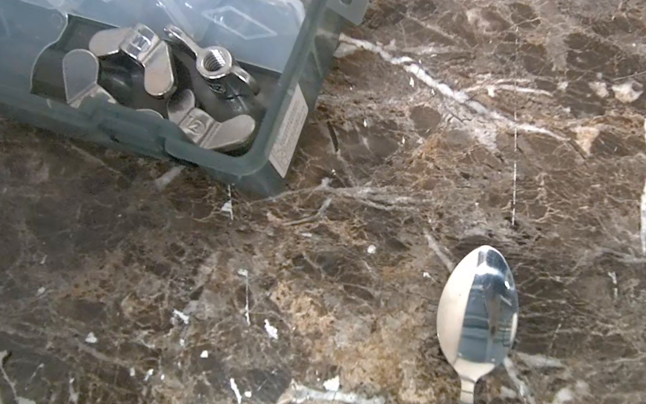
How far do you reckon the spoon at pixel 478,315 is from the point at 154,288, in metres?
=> 0.149 m
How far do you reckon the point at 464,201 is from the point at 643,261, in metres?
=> 0.090 m
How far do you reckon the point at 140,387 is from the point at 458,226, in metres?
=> 0.157 m
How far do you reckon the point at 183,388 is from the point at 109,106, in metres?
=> 0.114 m
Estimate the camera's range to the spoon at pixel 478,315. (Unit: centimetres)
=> 16.0 cm
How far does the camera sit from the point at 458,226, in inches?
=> 7.5 in
